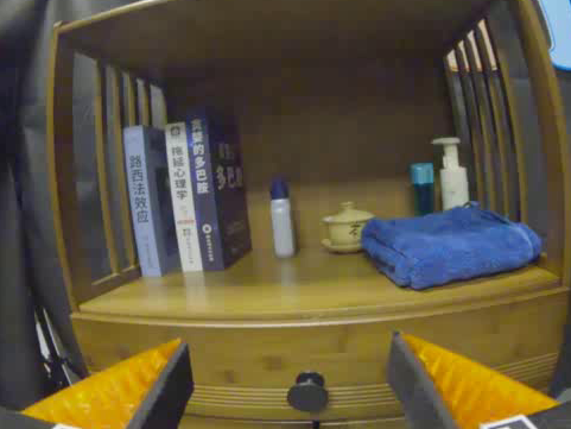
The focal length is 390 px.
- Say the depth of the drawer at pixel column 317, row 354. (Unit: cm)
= 34.7
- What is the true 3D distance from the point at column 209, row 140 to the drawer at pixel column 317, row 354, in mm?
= 366
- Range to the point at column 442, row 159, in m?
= 0.623
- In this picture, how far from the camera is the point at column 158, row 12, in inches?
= 14.1
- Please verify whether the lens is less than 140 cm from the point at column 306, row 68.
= yes
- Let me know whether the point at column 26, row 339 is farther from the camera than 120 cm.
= no
